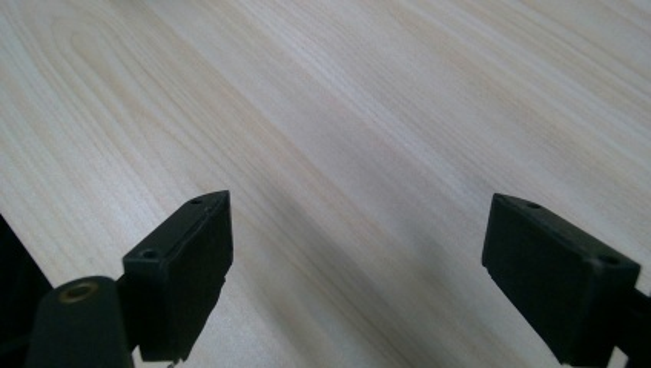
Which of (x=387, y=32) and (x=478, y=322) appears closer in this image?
(x=478, y=322)

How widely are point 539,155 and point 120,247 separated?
0.168 meters

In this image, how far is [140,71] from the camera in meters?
0.150

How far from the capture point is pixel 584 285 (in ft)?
0.210

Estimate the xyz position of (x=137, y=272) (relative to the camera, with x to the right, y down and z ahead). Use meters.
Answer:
(-0.035, 0.017, 0.063)

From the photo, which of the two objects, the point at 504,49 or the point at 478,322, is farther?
the point at 504,49

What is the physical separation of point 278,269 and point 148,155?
0.073 metres

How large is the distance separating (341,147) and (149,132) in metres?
0.082

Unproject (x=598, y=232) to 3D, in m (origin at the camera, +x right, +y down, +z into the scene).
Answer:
(0.100, 0.017, 0.121)

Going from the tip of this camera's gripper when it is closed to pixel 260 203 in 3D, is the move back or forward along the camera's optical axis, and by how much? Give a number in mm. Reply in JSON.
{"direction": "forward", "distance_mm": 19}

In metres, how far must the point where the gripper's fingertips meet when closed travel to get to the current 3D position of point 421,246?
0.033

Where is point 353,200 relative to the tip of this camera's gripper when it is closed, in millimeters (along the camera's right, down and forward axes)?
(3, -2, 17)

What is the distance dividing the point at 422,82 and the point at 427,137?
25mm

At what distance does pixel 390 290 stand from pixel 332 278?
0.022 meters

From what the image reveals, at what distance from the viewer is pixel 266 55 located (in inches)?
5.81

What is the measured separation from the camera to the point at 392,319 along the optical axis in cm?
11.9

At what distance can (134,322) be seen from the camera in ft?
0.214

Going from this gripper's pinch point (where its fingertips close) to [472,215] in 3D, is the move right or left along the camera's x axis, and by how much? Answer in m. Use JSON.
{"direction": "right", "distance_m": 0.047}

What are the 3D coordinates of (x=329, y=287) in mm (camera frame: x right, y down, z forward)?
(2, 38, 123)

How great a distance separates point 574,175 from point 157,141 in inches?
6.60

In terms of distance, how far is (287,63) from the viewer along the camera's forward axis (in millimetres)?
146

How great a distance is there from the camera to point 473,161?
130mm

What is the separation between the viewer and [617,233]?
120 millimetres

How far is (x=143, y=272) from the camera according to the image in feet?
0.205
